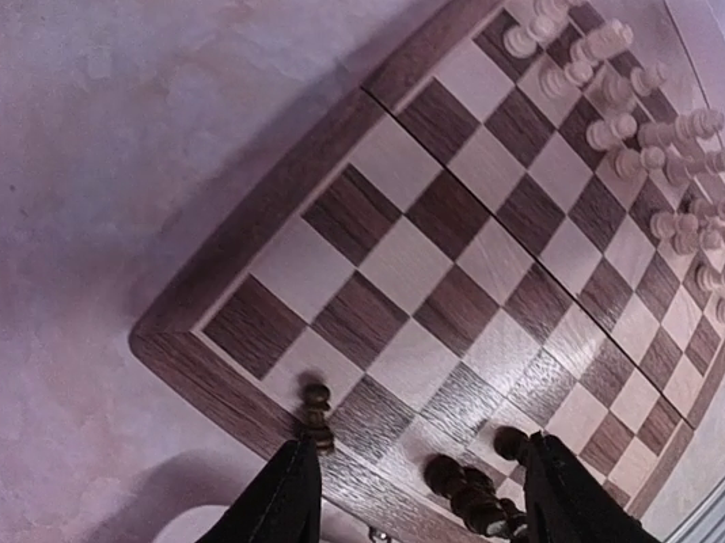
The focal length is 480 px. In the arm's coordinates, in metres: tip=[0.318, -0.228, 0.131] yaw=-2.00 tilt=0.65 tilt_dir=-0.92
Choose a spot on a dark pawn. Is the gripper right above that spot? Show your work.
Dark pawn: pixel (315, 395)
Going straight down, the gripper lands at: (337, 375)
Error right in the picture: about -0.010 m
Error up in the picture: about -0.006 m
Picture right, in the arm's axes = (cos(yaw), sin(yaw)) = (cos(-2.00), sin(-2.00)) = (-0.416, -0.909)
Picture up, in the arm's axes = (-sin(yaw), cos(yaw)) = (0.909, -0.416)
Move = error right * picture right + error up * picture up = -0.010 * (-0.416, -0.909) + (-0.006) * (0.909, -0.416) = (-0.001, 0.012) m
New position = tip + move = (0.318, -0.228) + (-0.001, 0.012) = (0.317, -0.216) m
Distance to move = sqrt((-0.001)^2 + 0.012^2) = 0.012 m
Lined up (within 0.02 m)? 0.012 < 0.02, so yes
